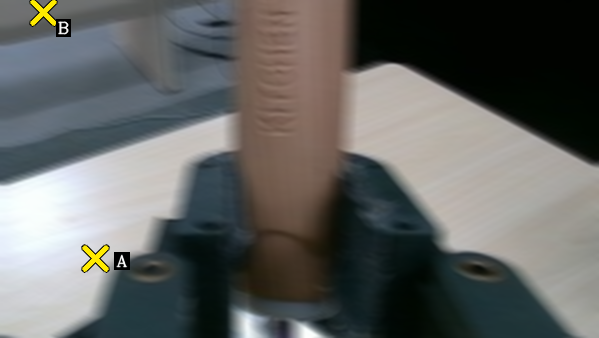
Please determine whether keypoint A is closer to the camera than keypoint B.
yep
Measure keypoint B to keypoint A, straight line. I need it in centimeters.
142.0 centimetres
